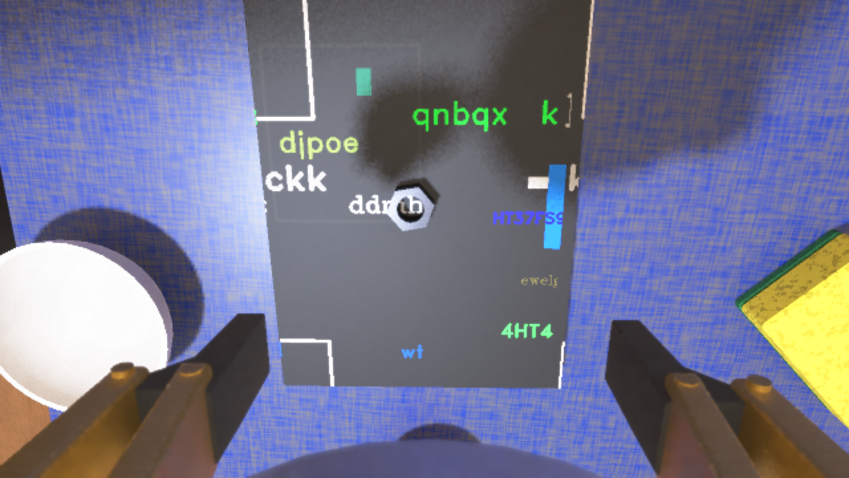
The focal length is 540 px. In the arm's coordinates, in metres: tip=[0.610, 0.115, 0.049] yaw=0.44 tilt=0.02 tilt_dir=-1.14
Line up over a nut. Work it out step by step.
Nut: at (405, 219)
Going straight down, the gripper lands at: (438, 223)
Gap right in the picture ≈ -0.016 m
Gap up in the picture ≈ 0.004 m
Picture right, in the arm's axes = (cos(yaw), sin(yaw)) = (cos(0.44), sin(0.44)) = (0.905, 0.426)
Picture up, in the arm's axes = (-sin(yaw), cos(yaw)) = (-0.426, 0.905)
Move = gap right × picture right + gap up × picture up = -0.016 × (0.905, 0.426) + 0.004 × (-0.426, 0.905) = (-0.016, -0.003) m
Goal = tip + move = (0.610, 0.115) + (-0.016, -0.003) = (0.594, 0.112) m
Distance to move = √((-0.016)² + (-0.003)²) = 0.016 m
Already lined up (within 0.02 m)? 0.016 < 0.02, so yes
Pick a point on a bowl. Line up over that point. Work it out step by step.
Bowl: at (76, 319)
Going straight down, the gripper lands at: (438, 223)
Gap right in the picture ≈ -0.200 m
Gap up in the picture ≈ -0.064 m
Picture right, in the arm's axes = (cos(yaw), sin(yaw)) = (cos(0.44), sin(0.44)) = (0.905, 0.426)
Picture up, in the arm's axes = (-sin(yaw), cos(yaw)) = (-0.426, 0.905)
Move = gap right × picture right + gap up × picture up = -0.200 × (0.905, 0.426) + (-0.064) × (-0.426, 0.905) = (-0.154, -0.143) m
Goal = tip + move = (0.610, 0.115) + (-0.154, -0.143) = (0.456, -0.028) m
Distance to move = √((-0.154)² + (-0.143)²) = 0.210 m
Already lined up (within 0.02 m)? 0.210 ≥ 0.02, so no
